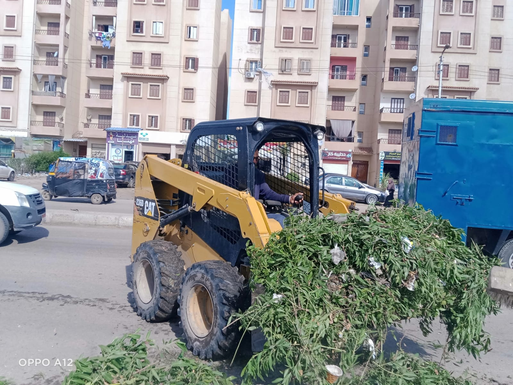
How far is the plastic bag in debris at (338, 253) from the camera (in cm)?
336.1
